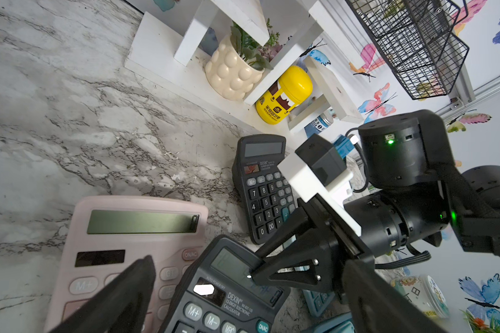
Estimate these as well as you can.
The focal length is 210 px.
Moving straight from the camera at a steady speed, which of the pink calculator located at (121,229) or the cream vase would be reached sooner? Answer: the pink calculator
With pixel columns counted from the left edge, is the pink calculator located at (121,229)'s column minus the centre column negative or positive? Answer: negative
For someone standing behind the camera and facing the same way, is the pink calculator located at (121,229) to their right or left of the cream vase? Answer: left
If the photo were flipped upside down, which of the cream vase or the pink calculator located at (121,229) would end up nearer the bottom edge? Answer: the cream vase
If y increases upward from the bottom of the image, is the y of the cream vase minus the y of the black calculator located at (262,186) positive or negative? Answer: positive
